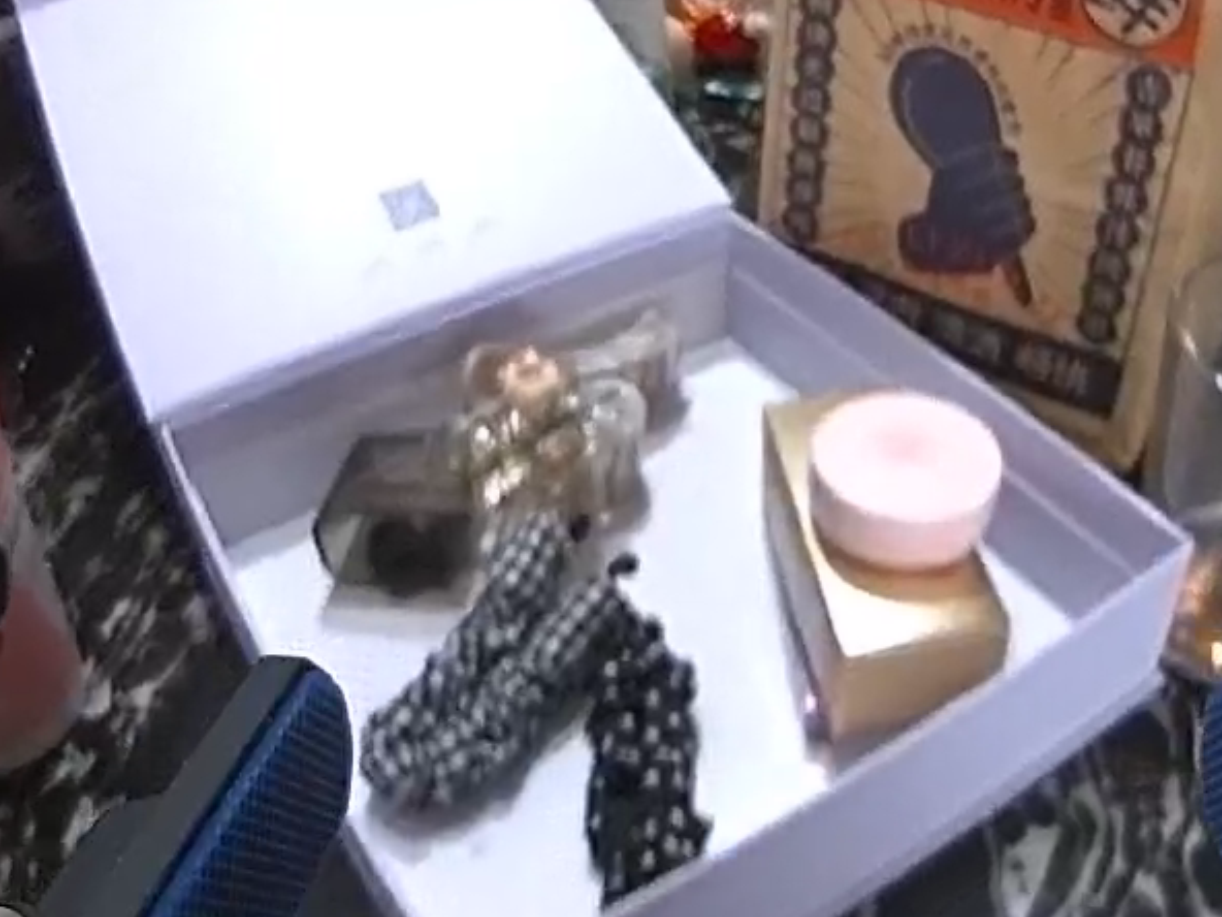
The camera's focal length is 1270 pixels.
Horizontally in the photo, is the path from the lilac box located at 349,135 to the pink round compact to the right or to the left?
Right.
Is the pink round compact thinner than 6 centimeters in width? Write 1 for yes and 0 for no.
1
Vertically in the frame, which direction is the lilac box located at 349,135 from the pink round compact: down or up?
Up.
